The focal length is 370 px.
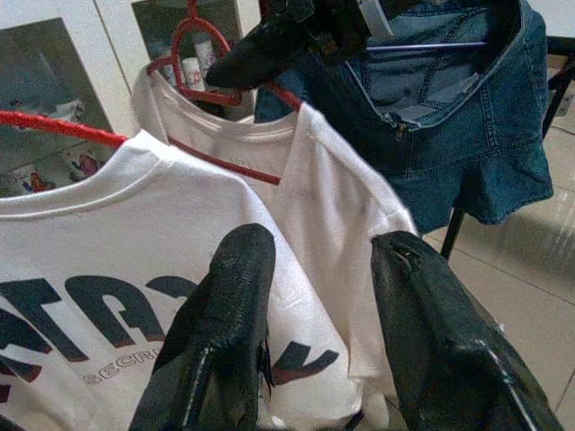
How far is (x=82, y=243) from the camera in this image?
25.4cm

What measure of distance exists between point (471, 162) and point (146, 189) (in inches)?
19.37

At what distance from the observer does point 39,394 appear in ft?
1.116

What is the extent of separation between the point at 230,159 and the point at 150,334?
0.588 feet

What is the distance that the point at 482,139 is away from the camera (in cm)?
52.7

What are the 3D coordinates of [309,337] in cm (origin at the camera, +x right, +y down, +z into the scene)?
(1.5, 10.3, 31.3)

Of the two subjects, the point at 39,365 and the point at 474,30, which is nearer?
the point at 39,365

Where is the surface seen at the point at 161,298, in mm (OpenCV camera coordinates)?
(-105, 65, 293)

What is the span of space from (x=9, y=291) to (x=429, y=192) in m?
0.543

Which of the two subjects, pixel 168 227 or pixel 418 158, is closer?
pixel 168 227

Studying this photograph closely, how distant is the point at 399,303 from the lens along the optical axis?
0.262 feet

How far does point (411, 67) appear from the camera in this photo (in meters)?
0.486

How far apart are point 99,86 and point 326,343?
0.655 metres

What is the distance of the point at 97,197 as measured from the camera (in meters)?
0.228

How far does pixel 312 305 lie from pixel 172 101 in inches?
9.12

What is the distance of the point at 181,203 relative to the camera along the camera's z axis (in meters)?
0.235

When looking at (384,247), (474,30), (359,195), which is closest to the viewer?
(384,247)

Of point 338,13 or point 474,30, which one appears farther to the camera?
point 474,30

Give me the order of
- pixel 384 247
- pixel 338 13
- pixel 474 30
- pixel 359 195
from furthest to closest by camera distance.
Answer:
pixel 474 30
pixel 359 195
pixel 338 13
pixel 384 247

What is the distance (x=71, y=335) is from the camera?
313mm

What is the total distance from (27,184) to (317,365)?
0.792 metres

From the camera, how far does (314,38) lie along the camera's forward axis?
0.238 metres

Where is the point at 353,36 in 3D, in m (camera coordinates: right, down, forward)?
(0.039, -0.114, 0.231)
